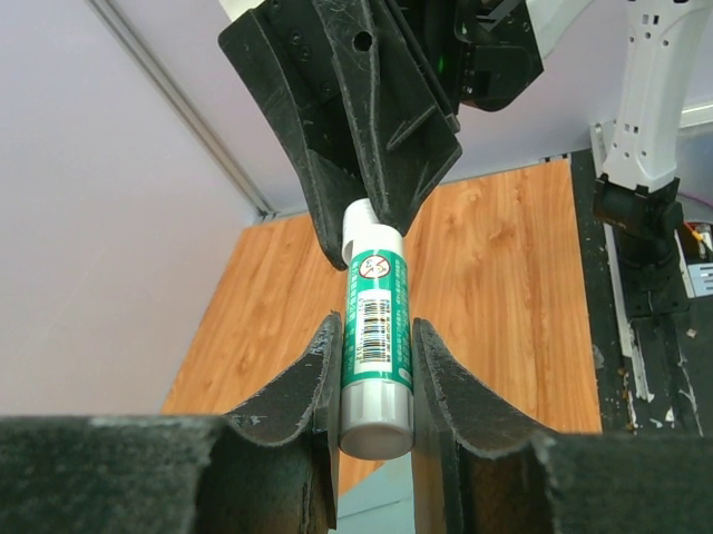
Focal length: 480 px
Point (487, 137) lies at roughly 35.3 inches from the camera.
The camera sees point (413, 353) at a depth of 5.0 inches.
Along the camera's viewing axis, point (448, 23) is 11.6 inches out.
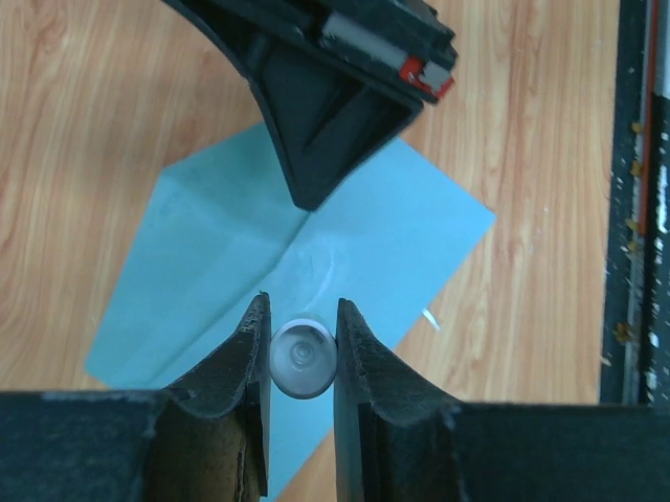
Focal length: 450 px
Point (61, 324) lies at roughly 9.7 inches from the camera.
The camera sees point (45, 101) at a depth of 10.5 inches.
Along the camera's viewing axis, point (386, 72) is 5.9 inches out.
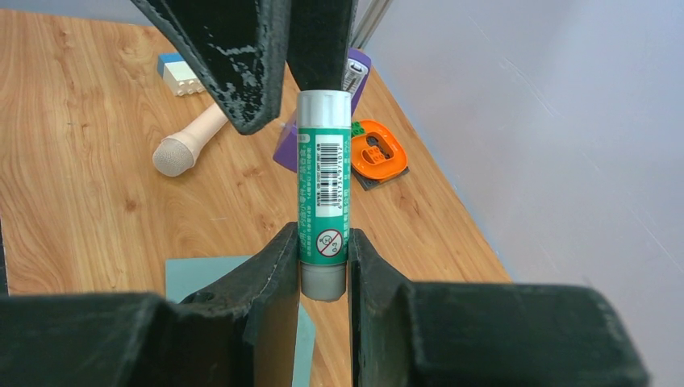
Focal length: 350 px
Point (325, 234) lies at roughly 4.7 inches from the camera.
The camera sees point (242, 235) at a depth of 18.3 inches.
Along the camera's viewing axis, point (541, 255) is 24.6 inches out.
